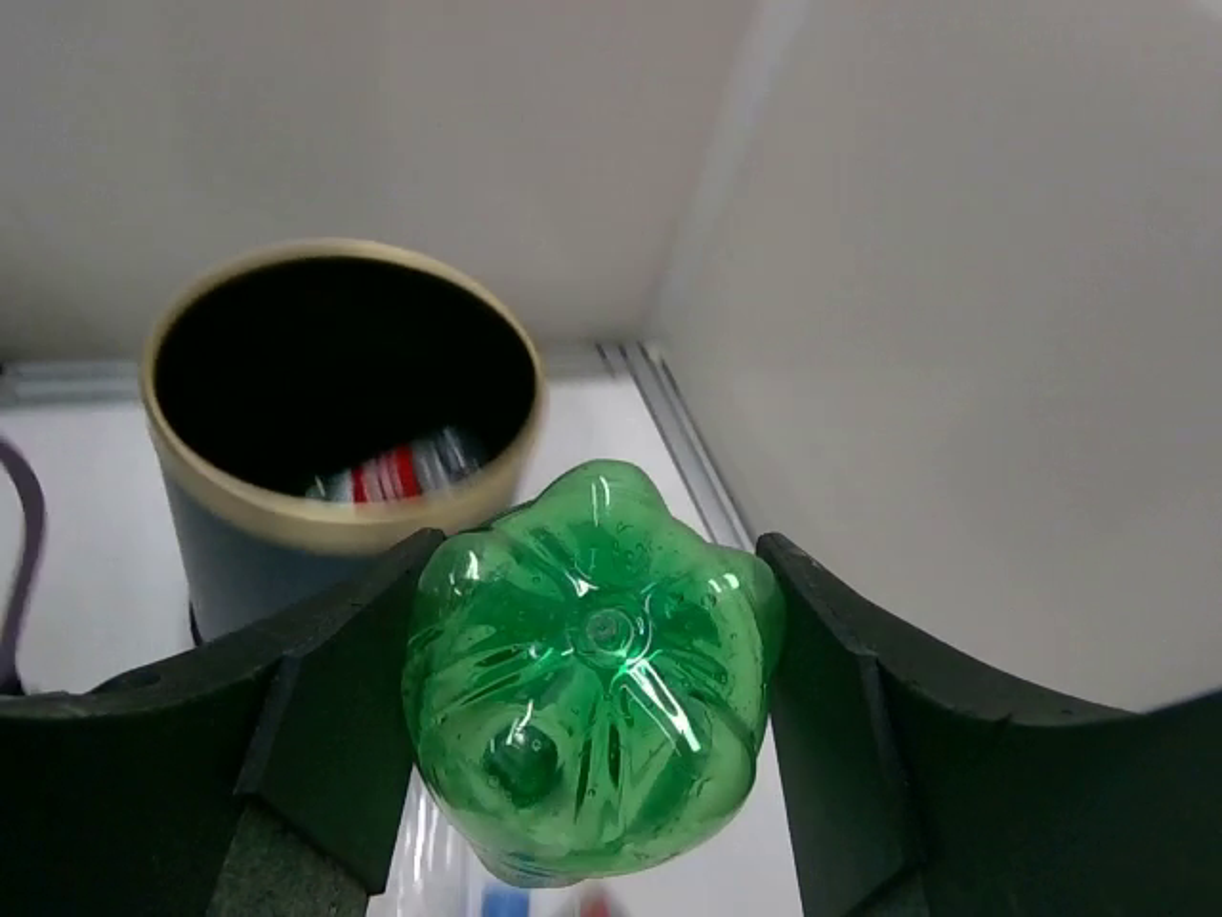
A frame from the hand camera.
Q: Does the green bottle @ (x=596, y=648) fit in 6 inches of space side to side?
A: yes
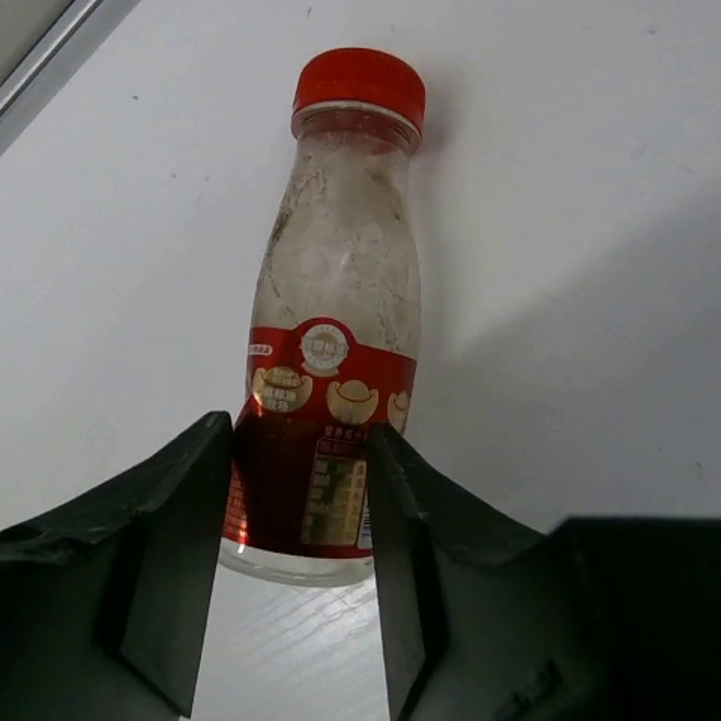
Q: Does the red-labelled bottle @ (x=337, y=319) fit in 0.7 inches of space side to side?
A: no
